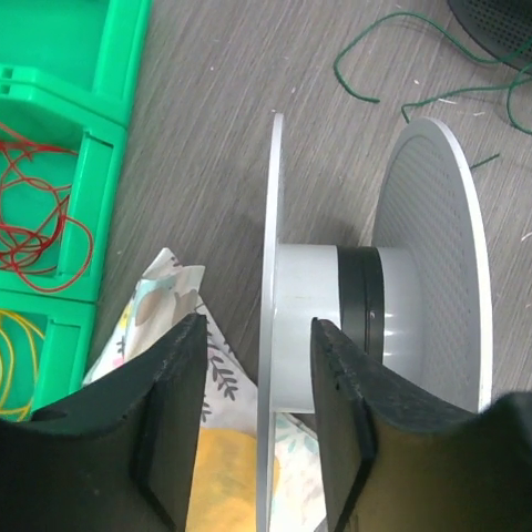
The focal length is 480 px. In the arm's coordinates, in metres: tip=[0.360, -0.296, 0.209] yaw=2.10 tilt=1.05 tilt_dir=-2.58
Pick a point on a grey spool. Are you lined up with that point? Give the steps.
Grey spool: pixel (501, 22)
Where the gripper would land, going straight down: (256, 326)
Error right in the picture ≈ 0.166 m
Error up in the picture ≈ 0.233 m
Picture right, in the arm's axes = (cos(yaw), sin(yaw)) = (cos(2.10), sin(2.10)) = (-0.505, 0.863)
Picture up, in the arm's axes = (-sin(yaw), cos(yaw)) = (-0.863, -0.505)
Move = error right × picture right + error up × picture up = 0.166 × (-0.505, 0.863) + 0.233 × (-0.863, -0.505) = (-0.285, 0.026) m
Target = tip + move = (0.360, -0.296) + (-0.285, 0.026) = (0.075, -0.270) m
Length of the move = √((-0.285)² + 0.026²) = 0.286 m
Lined up (within 0.02 m)? 0.286 ≥ 0.02, so no
